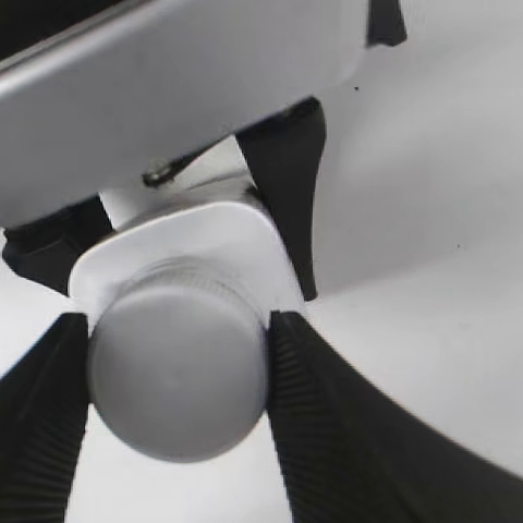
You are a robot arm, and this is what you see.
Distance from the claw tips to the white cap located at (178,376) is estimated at 2.1 cm.
